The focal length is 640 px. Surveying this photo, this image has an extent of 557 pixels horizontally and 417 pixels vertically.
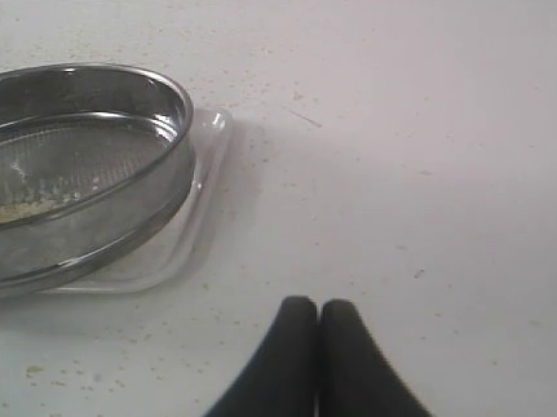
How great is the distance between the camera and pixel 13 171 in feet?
1.53

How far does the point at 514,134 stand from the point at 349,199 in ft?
0.46

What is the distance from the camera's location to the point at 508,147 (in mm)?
440

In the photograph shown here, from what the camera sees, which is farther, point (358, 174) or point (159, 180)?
point (358, 174)

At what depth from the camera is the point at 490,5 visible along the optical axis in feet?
2.09

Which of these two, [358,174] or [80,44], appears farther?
[80,44]

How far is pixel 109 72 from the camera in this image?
0.48 meters

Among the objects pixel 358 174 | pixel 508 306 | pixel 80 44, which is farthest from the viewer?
pixel 80 44

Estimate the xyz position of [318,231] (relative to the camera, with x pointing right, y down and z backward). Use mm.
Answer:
(25, 14, -391)

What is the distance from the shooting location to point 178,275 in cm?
37.3

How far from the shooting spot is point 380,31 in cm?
61.2

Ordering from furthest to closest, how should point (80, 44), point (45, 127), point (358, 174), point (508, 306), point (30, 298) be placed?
point (80, 44) > point (45, 127) > point (358, 174) > point (30, 298) > point (508, 306)

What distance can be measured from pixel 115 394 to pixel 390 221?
0.18 meters

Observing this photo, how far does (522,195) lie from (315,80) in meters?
0.22

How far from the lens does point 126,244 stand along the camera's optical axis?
0.37 metres

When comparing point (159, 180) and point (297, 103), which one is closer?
point (159, 180)

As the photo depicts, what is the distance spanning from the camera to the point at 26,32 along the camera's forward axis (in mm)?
680

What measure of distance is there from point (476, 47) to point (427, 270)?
11.62 inches

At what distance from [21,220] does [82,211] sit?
0.093ft

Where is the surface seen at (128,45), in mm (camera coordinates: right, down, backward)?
(-148, -161, -635)

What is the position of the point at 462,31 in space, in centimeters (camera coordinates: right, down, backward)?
(17.6, -17.0, -59.6)

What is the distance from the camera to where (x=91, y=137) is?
19.21 inches

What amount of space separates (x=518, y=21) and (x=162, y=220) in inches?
16.38
